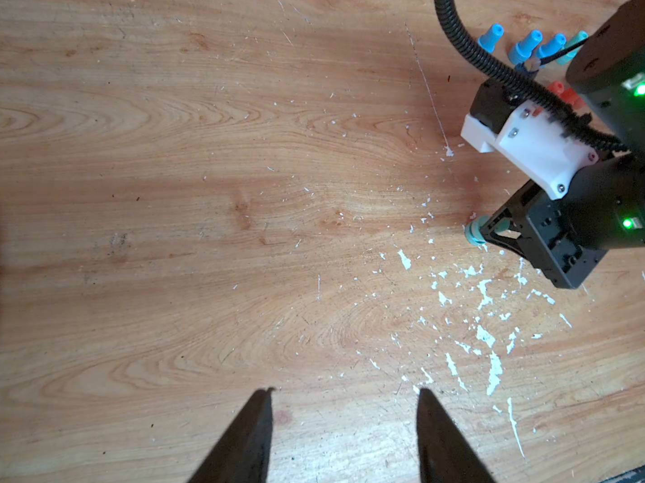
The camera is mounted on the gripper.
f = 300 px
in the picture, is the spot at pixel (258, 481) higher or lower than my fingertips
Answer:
Lower.
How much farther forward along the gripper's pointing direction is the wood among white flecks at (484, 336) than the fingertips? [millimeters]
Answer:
171 millimeters.
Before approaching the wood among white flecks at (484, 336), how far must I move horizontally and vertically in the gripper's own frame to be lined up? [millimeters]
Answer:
Right: 148 millimeters, down: 143 millimeters.
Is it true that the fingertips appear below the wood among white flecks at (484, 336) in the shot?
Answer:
Yes.
